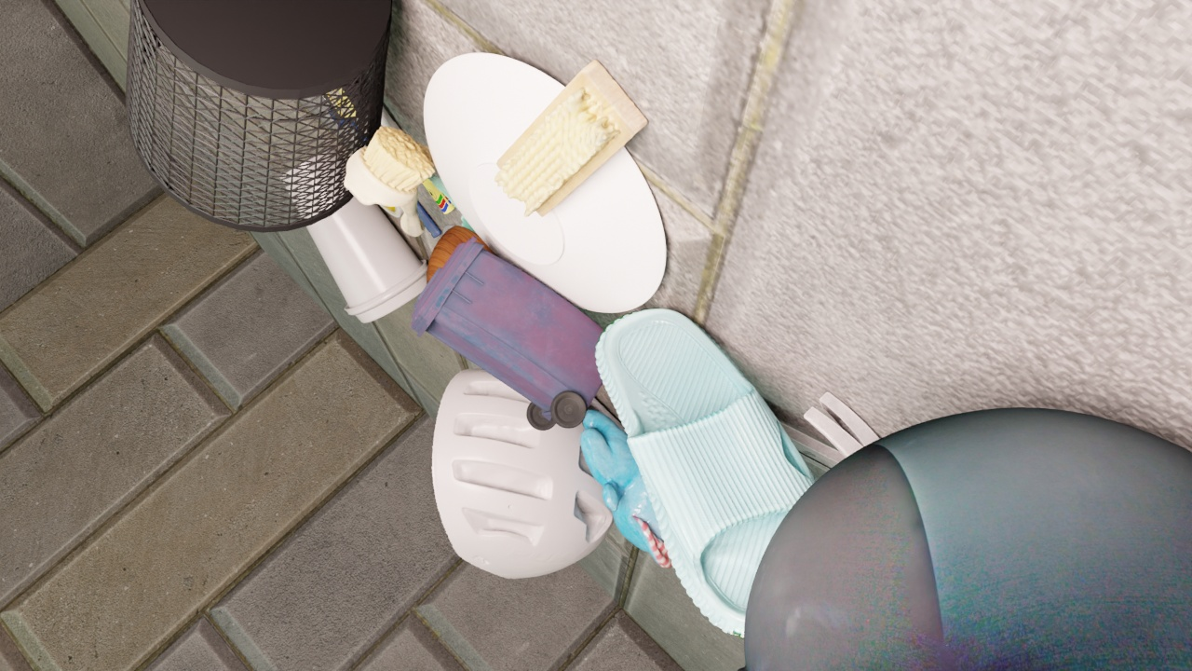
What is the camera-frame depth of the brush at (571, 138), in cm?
53.9
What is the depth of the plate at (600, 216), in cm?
63.8
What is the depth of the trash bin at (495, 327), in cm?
71.2
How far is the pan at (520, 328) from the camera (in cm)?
103.0
